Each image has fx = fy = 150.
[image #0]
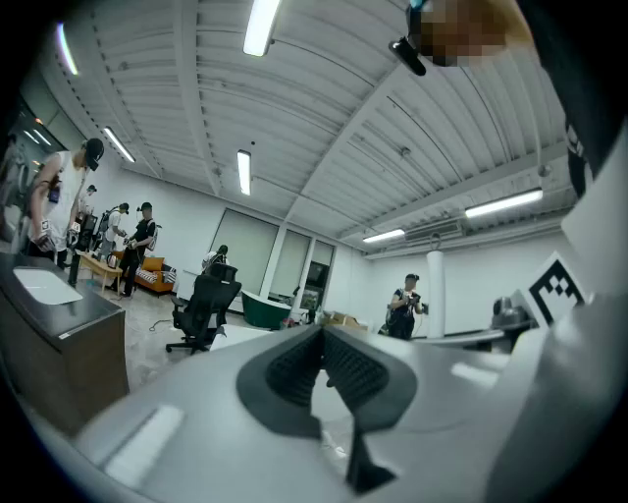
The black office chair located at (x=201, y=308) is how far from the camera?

about 1.2 m

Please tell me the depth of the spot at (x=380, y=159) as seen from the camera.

about 1.7 m

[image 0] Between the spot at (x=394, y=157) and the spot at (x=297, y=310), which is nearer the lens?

the spot at (x=394, y=157)

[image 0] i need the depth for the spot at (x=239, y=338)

about 1.2 m

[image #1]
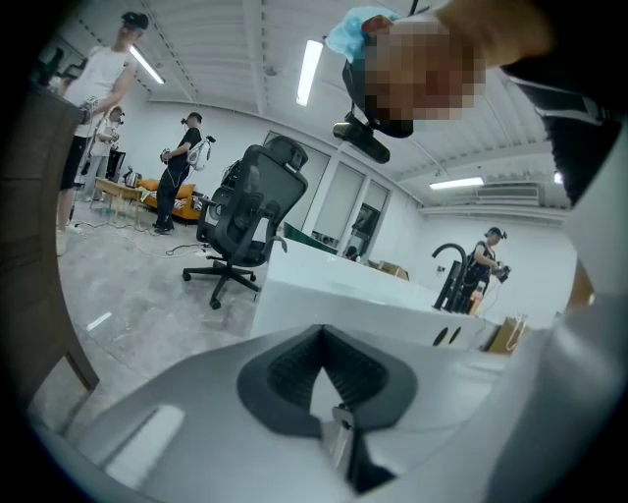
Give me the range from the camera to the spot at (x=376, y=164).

about 3.2 m

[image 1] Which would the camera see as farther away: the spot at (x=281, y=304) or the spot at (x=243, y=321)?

the spot at (x=243, y=321)

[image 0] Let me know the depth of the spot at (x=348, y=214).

about 3.3 m

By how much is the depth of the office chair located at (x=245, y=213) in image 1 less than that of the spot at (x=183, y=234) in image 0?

2.1 m

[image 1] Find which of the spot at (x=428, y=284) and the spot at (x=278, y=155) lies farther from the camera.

the spot at (x=428, y=284)

